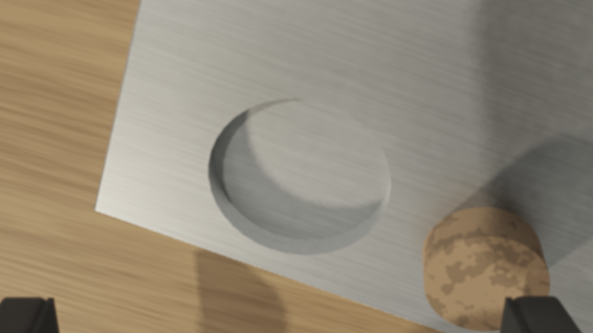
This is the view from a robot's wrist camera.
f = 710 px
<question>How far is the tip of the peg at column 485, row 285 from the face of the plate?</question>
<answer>0.8 centimeters</answer>
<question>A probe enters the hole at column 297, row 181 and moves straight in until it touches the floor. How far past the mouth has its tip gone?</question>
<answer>0.5 centimeters</answer>
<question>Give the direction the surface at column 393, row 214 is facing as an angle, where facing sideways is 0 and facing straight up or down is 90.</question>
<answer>90 degrees</answer>
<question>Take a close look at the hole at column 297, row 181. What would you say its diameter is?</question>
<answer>3.2 centimeters</answer>
